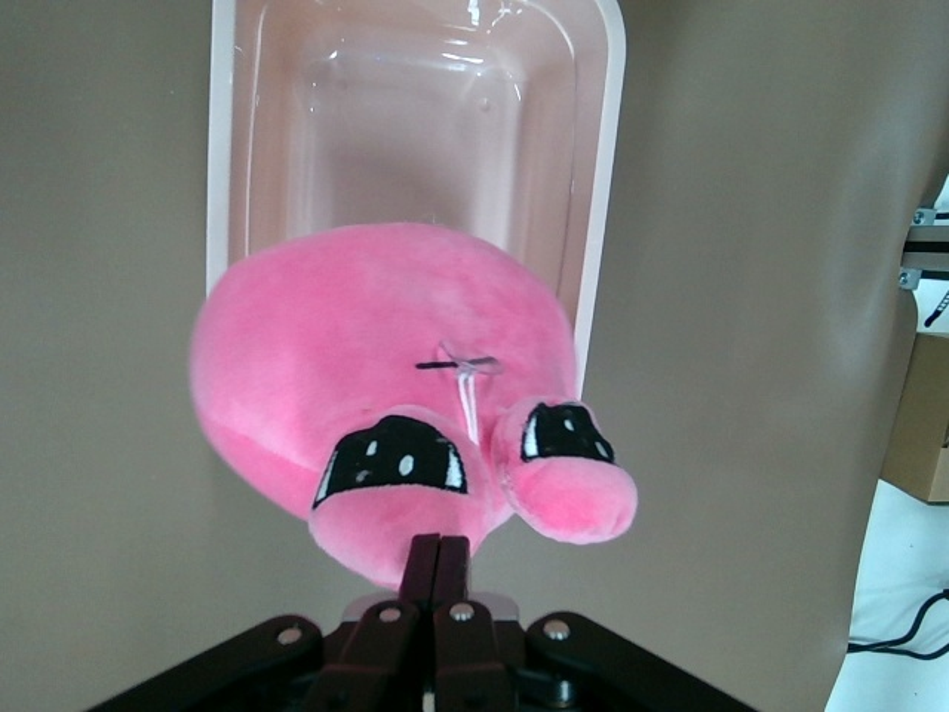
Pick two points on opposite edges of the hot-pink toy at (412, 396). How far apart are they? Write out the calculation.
Real span ≈ 15.1 cm
Opposite edges: (210, 442), (574, 361)
Span in the image = sqrt((574 - 210)^2 + (442 - 361)^2) = 373 px
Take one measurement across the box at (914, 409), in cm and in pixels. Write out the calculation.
Real span ≈ 15.5 cm
Opposite edges: (914, 346), (914, 496)
Span in the image = 496 - 346 = 150 px
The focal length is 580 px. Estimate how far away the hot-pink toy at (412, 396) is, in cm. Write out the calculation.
Depth = focal length * real span / span in the image = 580 * 15.1 / 373 = 23.5 cm
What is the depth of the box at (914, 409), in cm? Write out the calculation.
Depth = focal length * real span / span in the image = 580 * 15.5 / 150 = 59.9 cm
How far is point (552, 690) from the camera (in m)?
0.10
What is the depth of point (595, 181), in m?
0.36
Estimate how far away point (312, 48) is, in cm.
42.8
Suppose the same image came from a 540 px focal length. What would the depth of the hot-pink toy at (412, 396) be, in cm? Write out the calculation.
Depth = focal length * real span / span in the image = 540 * 15.1 / 373 = 21.9 cm
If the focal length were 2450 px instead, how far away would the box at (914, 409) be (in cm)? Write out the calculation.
Depth = focal length * real span / span in the image = 2450 * 15.5 / 150 = 253.2 cm
